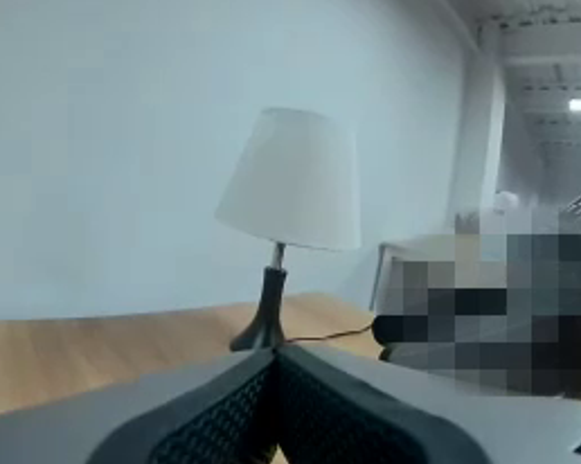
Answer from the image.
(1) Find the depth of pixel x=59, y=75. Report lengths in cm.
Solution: I'd say 65.0 cm.
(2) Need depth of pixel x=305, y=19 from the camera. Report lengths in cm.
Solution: Depth: 105.9 cm.
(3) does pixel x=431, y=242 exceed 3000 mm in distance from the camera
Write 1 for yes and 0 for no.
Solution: 0
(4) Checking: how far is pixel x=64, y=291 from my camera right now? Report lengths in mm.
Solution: The depth is 786 mm.
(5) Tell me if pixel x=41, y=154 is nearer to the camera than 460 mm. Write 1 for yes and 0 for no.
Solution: 0
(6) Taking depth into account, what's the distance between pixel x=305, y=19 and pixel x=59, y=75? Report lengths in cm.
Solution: Best guess: 83.7 cm.
